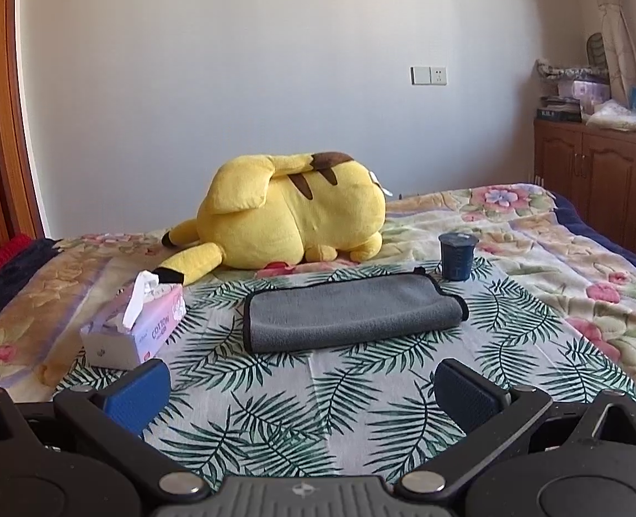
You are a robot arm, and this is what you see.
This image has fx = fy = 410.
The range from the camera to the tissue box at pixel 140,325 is 0.458 m.
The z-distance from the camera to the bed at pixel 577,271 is 0.682 m.
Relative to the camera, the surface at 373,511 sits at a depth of 0.053 m.
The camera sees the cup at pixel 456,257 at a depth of 0.634 m.
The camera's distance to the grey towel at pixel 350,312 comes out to 0.553 m.
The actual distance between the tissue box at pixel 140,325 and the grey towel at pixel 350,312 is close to 0.275 m.
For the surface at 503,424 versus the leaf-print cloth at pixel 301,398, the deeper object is the leaf-print cloth at pixel 301,398.
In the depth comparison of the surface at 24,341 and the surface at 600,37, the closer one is the surface at 24,341.
